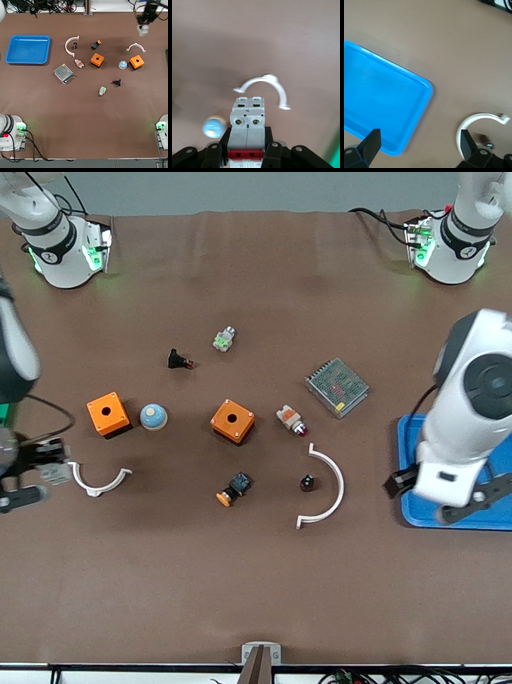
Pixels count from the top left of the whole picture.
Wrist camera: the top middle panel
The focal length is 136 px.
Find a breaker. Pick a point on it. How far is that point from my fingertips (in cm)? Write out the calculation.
Where the fingertips would meet: at (248, 133), depth: about 16.4 cm
Breaker: at (248, 117), depth: about 13.7 cm
Forward = object depth - fingertip depth = 13.7 - 16.4 = -2.7 cm
Right of the fingertips: about 0.2 cm
Down from the fingertips: about -2.7 cm
Straight-line distance = sqrt(forward^2 + right^2 + down^2) = sqrt((-2.7)^2 + 0.2^2 + (-2.7)^2) = 3.8 cm
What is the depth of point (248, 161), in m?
0.121
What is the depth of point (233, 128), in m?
0.139
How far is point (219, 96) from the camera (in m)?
0.388
